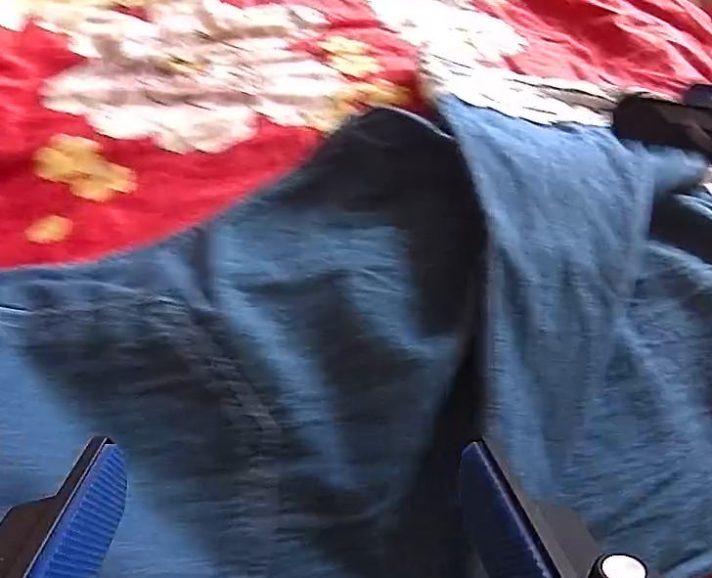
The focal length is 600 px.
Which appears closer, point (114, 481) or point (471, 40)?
point (114, 481)

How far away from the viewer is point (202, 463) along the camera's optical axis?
0.561 ft

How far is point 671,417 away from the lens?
217 mm

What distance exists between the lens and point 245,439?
177mm

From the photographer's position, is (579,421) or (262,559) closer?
(262,559)

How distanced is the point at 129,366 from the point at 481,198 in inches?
5.39

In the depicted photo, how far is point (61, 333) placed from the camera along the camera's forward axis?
0.171 meters

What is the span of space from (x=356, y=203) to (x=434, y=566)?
14.1 centimetres

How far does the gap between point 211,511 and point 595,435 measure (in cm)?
13.9

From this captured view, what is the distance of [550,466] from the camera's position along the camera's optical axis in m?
0.192

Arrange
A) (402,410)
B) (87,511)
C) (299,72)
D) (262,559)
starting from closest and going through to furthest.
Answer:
(87,511) → (262,559) → (402,410) → (299,72)

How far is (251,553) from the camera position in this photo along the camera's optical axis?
0.161 meters

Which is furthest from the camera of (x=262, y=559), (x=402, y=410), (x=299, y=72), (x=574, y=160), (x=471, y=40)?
(x=471, y=40)

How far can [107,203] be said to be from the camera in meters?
0.242

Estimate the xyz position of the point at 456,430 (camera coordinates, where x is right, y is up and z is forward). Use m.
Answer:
(0.033, -0.045, 0.189)

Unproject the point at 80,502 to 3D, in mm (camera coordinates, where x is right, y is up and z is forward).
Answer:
(-43, -34, 84)

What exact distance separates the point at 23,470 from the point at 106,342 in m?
0.048

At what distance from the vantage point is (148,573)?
0.141 m

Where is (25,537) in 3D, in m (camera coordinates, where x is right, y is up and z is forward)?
(-0.047, -0.036, 0.072)

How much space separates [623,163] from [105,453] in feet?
0.826

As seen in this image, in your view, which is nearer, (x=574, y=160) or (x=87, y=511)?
(x=87, y=511)

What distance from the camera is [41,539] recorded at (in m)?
0.072

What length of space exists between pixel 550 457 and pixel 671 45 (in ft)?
1.267
